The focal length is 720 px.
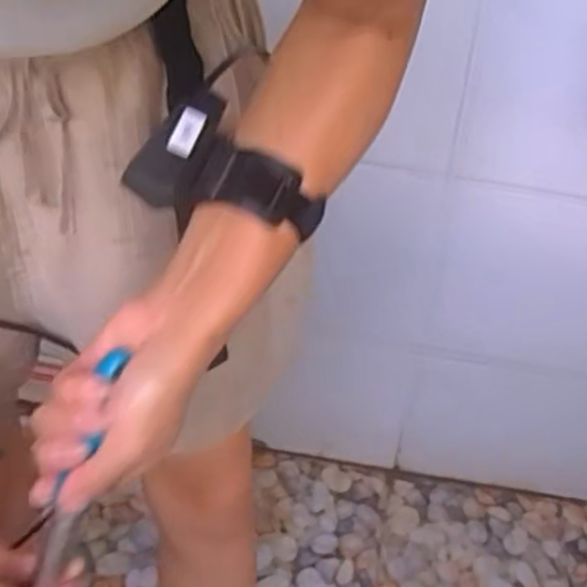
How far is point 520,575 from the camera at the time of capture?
115.0 cm

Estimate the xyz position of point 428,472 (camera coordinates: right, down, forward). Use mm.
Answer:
(251, 319, 1296)

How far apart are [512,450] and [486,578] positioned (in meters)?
0.227

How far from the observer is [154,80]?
0.469 meters

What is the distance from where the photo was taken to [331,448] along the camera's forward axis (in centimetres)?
130.8

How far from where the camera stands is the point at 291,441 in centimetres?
131.1

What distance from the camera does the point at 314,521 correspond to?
48.09 inches

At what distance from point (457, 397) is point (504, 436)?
11.2cm

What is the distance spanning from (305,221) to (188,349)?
3.67 inches

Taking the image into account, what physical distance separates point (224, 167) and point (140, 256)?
12.6cm

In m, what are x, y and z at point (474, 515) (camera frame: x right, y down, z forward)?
(0.323, 0.383, 1.243)

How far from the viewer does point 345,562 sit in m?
1.164

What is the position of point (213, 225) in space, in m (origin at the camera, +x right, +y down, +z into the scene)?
(-0.041, -0.039, 0.403)

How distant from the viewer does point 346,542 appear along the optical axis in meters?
1.189

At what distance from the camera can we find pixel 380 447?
1.296m

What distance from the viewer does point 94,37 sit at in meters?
0.328
